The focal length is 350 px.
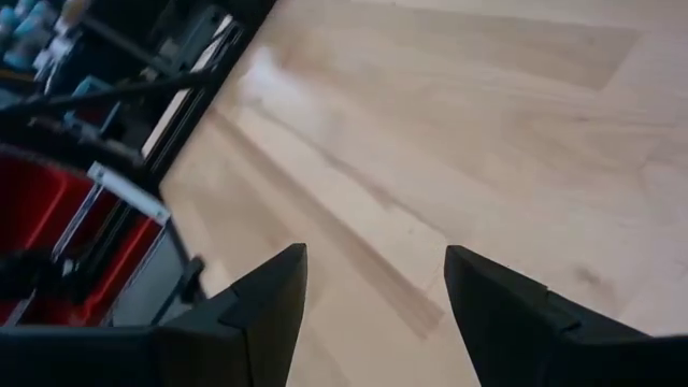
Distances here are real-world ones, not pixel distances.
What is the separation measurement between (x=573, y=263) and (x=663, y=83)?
4.96 inches

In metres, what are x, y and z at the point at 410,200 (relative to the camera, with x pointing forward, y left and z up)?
(0.299, -0.053, -0.005)

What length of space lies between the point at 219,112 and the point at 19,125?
271 millimetres

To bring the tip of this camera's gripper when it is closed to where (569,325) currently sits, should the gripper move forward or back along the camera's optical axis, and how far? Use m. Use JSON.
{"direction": "back", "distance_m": 0.049}

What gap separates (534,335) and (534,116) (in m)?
0.23

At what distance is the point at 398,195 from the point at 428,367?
13.8 cm

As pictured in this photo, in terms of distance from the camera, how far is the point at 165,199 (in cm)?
62.6

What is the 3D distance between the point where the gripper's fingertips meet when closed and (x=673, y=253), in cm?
18.0

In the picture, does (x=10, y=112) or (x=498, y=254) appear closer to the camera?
(x=498, y=254)

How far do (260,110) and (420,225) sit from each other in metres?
0.34

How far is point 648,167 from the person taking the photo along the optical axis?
20.4 cm

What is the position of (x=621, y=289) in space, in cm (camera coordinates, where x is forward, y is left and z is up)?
(19.1, -15.2, -5.2)

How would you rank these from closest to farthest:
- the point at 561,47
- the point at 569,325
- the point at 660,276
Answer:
1. the point at 569,325
2. the point at 660,276
3. the point at 561,47

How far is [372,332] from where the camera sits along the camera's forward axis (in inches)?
10.89

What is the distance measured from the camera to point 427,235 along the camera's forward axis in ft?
0.91

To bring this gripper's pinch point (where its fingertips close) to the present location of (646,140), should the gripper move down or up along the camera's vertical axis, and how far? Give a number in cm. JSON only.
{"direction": "up", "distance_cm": 5.2}

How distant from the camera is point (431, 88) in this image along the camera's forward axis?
1.082ft

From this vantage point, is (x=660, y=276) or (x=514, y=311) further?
(x=660, y=276)

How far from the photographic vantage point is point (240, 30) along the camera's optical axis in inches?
24.33

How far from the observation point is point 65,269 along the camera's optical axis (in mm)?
643

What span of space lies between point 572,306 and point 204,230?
0.50 metres

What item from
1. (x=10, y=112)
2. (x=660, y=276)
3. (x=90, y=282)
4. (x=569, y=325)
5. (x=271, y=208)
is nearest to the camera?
(x=569, y=325)

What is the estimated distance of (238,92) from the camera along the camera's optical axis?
596 mm

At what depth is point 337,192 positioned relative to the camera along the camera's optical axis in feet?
1.17

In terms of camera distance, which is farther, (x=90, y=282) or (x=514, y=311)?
(x=90, y=282)

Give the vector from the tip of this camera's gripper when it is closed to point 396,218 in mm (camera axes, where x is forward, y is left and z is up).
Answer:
(193, -31, -2)

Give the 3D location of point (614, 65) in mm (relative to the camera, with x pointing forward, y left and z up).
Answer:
(236, -182, 89)
